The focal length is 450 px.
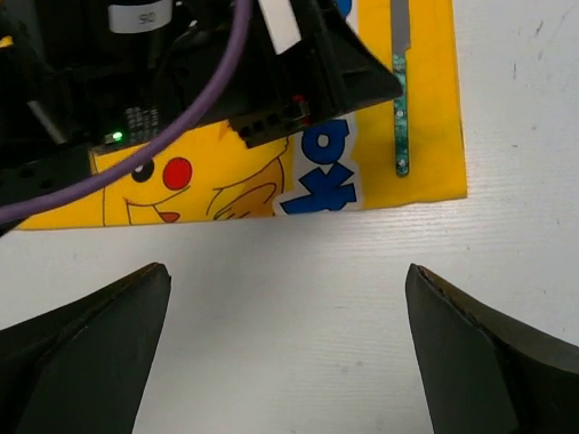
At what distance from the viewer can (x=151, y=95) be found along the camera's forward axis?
0.244 metres

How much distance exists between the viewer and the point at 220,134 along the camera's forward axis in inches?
18.38

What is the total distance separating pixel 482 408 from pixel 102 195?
48.5cm

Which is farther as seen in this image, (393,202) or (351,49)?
(393,202)

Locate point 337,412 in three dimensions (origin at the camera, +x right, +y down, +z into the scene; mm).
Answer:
(43, 175, 394)

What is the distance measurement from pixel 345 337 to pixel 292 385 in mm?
67

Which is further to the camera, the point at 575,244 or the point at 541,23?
the point at 541,23

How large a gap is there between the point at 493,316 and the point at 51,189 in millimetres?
204

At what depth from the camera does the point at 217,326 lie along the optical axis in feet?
1.441

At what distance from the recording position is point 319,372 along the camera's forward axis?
0.404 meters

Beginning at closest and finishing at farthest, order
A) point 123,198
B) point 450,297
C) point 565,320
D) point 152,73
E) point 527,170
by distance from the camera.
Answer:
point 450,297 < point 152,73 < point 565,320 < point 527,170 < point 123,198

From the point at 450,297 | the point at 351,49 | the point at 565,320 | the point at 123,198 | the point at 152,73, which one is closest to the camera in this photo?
the point at 450,297

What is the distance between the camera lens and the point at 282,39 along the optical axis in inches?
17.35

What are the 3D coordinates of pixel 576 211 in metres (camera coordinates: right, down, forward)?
(0.238, -0.004, 0.360)

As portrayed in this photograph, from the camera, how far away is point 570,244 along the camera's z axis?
35.8 cm

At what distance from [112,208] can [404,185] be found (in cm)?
31.2

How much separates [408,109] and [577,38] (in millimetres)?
155

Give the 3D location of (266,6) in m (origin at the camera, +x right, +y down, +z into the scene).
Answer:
(-0.023, -0.212, 0.453)

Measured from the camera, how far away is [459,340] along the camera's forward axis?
9.9cm

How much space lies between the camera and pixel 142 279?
0.128m

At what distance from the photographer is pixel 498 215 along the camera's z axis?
378 millimetres

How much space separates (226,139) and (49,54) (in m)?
0.273

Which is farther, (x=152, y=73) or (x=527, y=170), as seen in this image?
(x=527, y=170)
